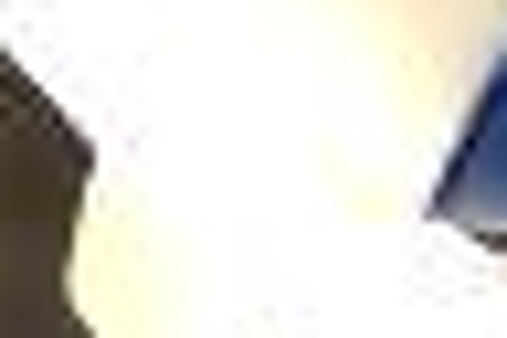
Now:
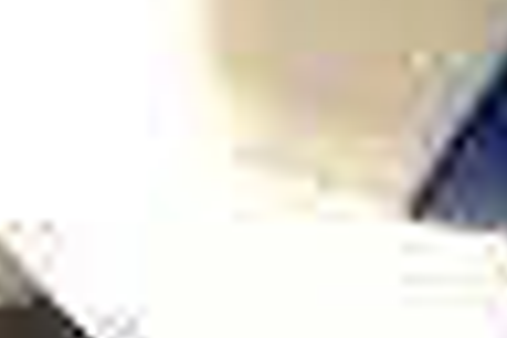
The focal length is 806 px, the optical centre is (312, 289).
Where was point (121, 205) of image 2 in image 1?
out of view
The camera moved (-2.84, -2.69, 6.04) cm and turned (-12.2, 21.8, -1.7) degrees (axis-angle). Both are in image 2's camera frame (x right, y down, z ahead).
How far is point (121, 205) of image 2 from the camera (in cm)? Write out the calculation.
In image 1: out of view, so can't triangulate
Estimated depth ≈ 41.3 cm
